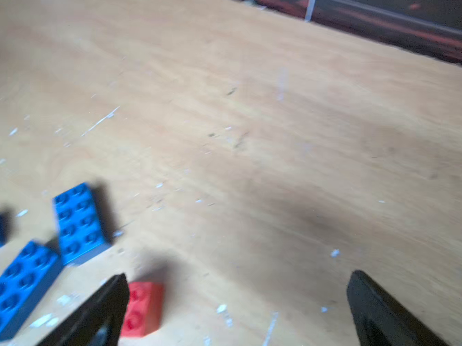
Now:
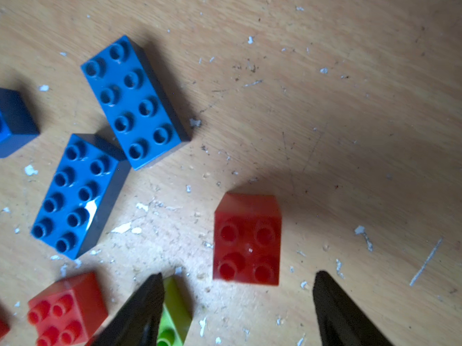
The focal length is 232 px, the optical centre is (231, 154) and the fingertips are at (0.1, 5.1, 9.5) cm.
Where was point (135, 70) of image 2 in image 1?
[85, 200]
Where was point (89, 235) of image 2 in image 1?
[12, 322]
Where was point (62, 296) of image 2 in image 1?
out of view
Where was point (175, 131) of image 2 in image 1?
[101, 235]
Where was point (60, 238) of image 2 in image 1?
out of view
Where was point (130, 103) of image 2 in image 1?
[76, 219]
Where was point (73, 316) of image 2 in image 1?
out of view
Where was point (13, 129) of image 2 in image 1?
out of view
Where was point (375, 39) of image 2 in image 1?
[227, 184]
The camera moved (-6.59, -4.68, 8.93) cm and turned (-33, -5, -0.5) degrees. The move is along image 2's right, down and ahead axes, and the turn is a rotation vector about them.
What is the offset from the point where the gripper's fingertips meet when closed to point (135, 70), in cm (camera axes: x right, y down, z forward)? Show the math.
Match in image 1: (85, 200)
Lens distortion: small
Without the rotation = (85, 200) rotated by (33, 5, 0.5) degrees = (105, 61)
Shift in x = 105 - 135 = -30 px
Pixels from centre = 105 - 231 = -126 px
Depth = (focal length * move right - pixels from centre * move ahead) / shift = (232 * (-6.59) - (-126) * 8.93) / (-30) = (-1528.88 - (-1125.18)) / (-30) = -403.7 / (-30) = 13.5 cm
Right of the camera ~ -5.6 cm
Down from the camera ~ -4.6 cm
From the fingertips = (right, down, depth) - fingertips = (-5.6, -4.6, 13.5) - (0.1, 5.1, 9.5) = (-5.7, -9.7, 4.0) cm
Between the fingers? no
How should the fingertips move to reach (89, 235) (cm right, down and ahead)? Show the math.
Match in image 1: (12, 322)
Lens distortion: small, but non-square pixels can throw off triangulation
Depth by eye ~ 13.9 cm
Right of the camera ~ -8.5 cm
Down from the camera ~ 4.6 cm
From the fingertips = (right, down, depth) - fingertips = (-8.5, 4.6, 13.9) - (0.1, 5.1, 9.5) = (-8.6, -0.5, 4.4) cm
Between the fingers? no
